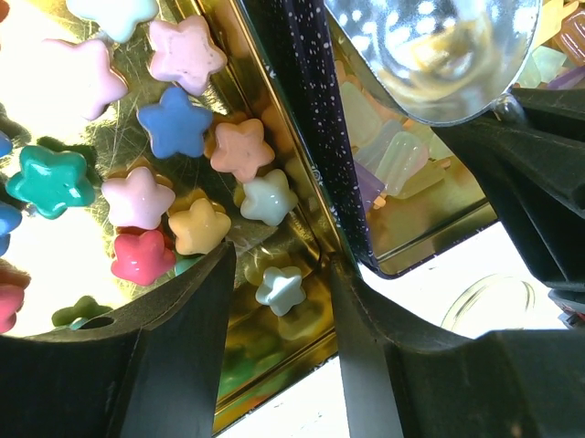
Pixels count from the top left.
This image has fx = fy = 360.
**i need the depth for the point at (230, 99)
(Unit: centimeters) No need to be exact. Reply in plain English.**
In this image, the depth of the point at (230, 99) is roughly 13 centimeters.

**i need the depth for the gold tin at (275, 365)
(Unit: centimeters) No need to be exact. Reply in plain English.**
In this image, the depth of the gold tin at (275, 365) is roughly 15 centimeters.

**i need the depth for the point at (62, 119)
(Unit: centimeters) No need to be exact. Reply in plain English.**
In this image, the depth of the point at (62, 119) is roughly 11 centimeters.

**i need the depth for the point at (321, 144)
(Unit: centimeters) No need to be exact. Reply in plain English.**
In this image, the depth of the point at (321, 144) is roughly 10 centimeters.

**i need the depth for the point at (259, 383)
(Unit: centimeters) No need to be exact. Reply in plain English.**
In this image, the depth of the point at (259, 383) is roughly 14 centimeters.

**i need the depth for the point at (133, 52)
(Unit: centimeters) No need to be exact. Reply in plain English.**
In this image, the depth of the point at (133, 52) is roughly 11 centimeters.

